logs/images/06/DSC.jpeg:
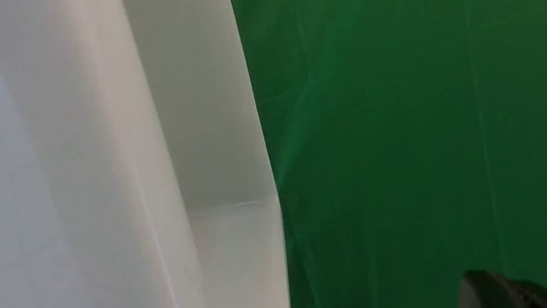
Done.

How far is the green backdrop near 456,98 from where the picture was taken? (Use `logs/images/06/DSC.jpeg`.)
That's 636 millimeters.
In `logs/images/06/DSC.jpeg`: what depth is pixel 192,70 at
The depth is 585 millimeters.
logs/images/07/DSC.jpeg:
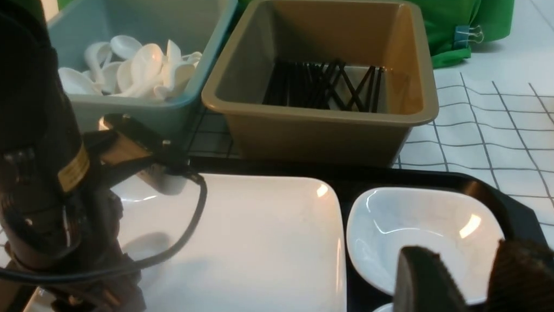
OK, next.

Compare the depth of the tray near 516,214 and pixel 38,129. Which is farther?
The tray near 516,214 sits farther back.
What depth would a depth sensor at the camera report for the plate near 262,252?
The camera is 439 millimeters from the plate near 262,252.
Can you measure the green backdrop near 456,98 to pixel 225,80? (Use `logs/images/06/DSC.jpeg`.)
Approximately 267 millimeters.
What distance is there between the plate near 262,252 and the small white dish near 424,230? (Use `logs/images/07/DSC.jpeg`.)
They're about 151 millimeters apart.
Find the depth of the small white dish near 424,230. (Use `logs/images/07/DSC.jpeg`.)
About 454 millimeters from the camera.
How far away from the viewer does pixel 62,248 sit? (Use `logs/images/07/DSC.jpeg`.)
Close to 287 millimeters.
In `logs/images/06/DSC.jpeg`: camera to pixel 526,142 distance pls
644 millimeters from the camera.
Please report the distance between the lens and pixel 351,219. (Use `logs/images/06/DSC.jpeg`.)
Around 691 millimeters.
